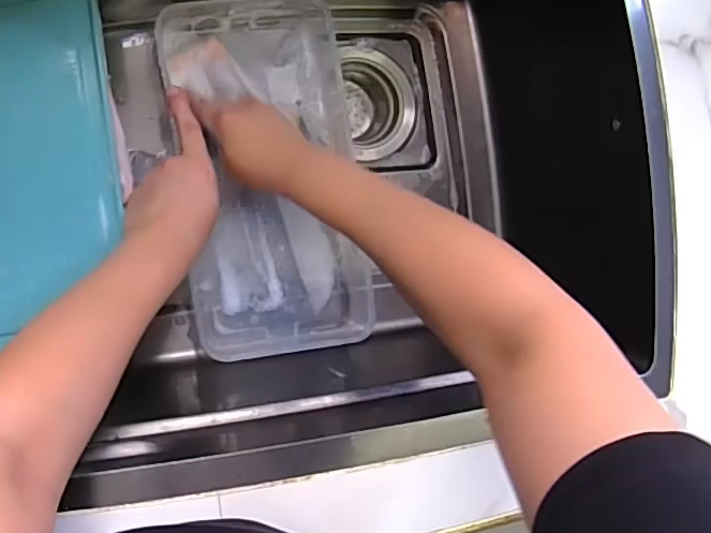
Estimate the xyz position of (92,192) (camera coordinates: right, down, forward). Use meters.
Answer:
(-0.193, -0.059, 0.462)

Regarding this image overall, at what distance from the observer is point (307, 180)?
0.46 meters

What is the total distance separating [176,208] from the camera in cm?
45.1

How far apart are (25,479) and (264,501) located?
0.16 m

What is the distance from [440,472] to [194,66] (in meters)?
0.37

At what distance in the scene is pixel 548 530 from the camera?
241mm

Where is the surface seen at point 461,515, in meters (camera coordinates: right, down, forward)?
(0.078, 0.163, 0.422)

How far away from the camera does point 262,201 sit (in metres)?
0.56

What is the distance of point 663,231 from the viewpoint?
0.47 metres

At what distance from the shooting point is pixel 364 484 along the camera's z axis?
1.291 ft

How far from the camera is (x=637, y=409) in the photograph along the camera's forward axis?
0.840 feet

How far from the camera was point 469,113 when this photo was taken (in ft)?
2.08

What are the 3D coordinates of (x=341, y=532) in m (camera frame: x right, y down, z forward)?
(-0.004, 0.163, 0.386)

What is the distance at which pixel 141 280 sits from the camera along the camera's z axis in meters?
0.38
